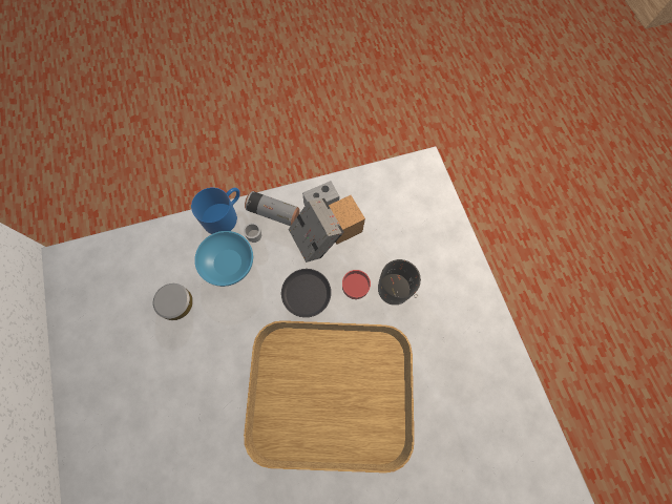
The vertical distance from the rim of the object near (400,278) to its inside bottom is 9.4 cm.
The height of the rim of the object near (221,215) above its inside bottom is 8.5 cm.
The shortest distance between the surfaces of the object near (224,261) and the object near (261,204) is 7.2 cm.
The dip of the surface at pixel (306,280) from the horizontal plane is 0°.
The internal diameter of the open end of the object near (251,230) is 3.4 cm.
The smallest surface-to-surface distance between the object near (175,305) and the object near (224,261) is 4.5 cm.
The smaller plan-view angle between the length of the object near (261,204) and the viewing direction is 73°.
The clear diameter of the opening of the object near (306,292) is 11.7 cm.
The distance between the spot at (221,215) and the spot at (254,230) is 9.9 cm.
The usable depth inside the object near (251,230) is 3.2 cm.
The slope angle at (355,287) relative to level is 0°.
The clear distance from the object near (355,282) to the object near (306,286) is 2.8 cm.
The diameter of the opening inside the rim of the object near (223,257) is 13.3 cm.
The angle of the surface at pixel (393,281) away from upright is 90°.
